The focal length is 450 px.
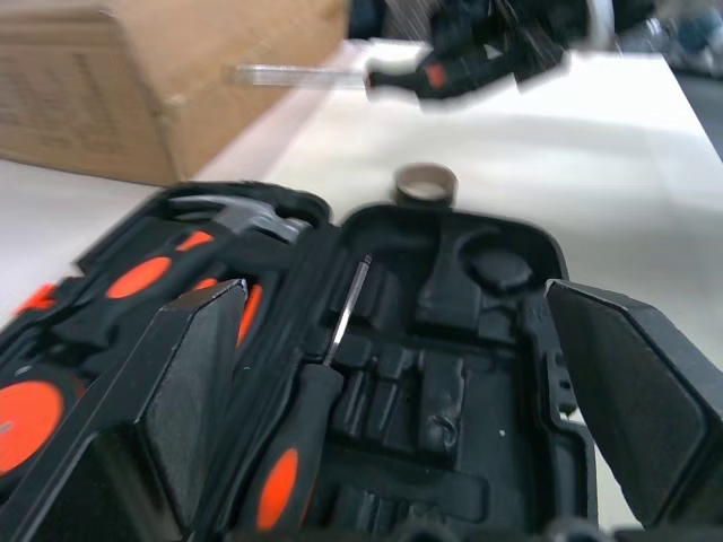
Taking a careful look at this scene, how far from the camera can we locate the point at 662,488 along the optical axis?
6.6 cm

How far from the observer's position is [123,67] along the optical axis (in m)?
0.328

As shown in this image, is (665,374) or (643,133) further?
(643,133)

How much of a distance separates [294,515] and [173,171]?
30.7 centimetres

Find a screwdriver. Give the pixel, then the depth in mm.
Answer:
(304, 421), 200 mm

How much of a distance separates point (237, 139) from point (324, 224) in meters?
0.191

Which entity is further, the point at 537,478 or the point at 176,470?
the point at 537,478

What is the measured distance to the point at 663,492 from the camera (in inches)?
2.59

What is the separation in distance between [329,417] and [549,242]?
17.6cm

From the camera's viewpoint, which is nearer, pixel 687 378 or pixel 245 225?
pixel 687 378

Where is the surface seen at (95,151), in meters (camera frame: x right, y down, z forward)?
(-0.236, -0.111, 0.396)

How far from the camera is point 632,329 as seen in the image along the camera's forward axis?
73mm

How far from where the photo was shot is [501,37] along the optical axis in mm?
288

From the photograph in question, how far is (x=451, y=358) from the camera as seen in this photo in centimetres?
22.8

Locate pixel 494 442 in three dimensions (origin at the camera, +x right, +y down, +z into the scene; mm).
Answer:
(61, 76, 202)

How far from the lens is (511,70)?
0.294 metres

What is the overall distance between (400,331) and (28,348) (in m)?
0.196

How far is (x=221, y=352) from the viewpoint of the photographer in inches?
3.45
